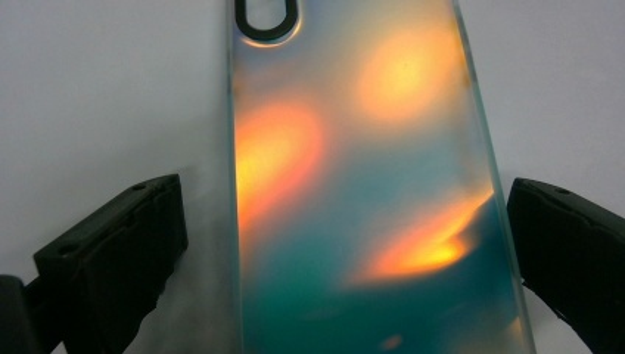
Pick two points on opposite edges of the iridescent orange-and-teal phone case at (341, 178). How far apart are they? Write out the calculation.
True size ≈ 7.1 cm
Endpoints: (236, 183), (495, 172)
Size in pixels = √((495 − 236)² + (183 − 172)²) = 259 px
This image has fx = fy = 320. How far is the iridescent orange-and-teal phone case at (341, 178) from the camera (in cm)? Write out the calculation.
Distance from the camera = focal length × true size ÷ size in pixels = 320 × 7.1 ÷ 259 = 8.8 cm
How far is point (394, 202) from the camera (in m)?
0.084
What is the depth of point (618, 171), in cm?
9.9
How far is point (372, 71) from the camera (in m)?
0.093
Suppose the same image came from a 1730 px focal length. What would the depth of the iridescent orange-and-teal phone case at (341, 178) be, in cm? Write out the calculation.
Distance from the camera = focal length × true size ÷ size in pixels = 1730 × 7.1 ÷ 259 = 47.4 cm
